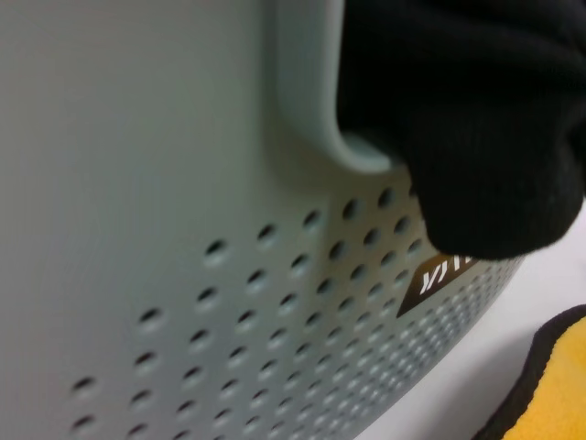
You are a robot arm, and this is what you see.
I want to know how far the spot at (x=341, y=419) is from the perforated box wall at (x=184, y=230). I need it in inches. 4.9
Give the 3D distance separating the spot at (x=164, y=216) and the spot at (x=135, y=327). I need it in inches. 0.8
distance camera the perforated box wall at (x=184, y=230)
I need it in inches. 3.2
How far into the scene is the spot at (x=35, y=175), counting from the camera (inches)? 2.4
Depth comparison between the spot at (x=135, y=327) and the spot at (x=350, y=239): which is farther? spot at (x=350, y=239)
